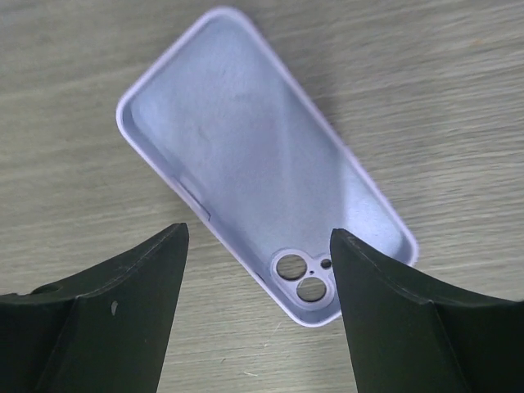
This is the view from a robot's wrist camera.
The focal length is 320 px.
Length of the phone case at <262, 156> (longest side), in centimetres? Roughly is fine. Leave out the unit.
13
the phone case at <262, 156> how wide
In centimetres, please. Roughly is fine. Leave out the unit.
8
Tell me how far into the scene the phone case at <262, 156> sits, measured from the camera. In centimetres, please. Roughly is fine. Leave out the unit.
16
